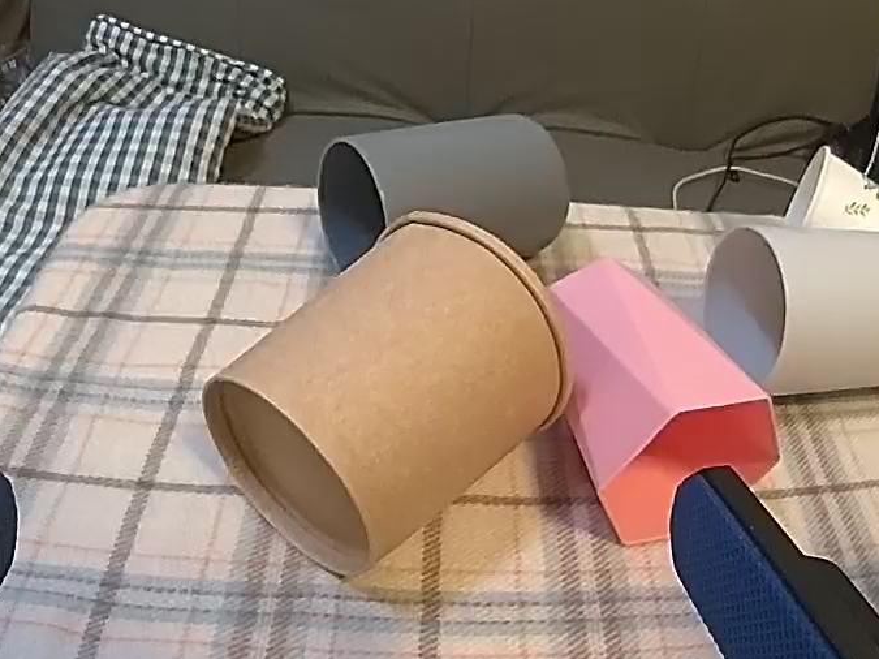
In standard image coordinates, is the x value of the checked cloth at (142, 107) less than half the image width?
=> yes
If the grey cup at (496, 171) and the brown paper cup at (423, 365) were slid sideways until both sat on one line of sight from the camera, which would block the view of the other, the brown paper cup at (423, 365) or the grey cup at (496, 171)?
=> the brown paper cup
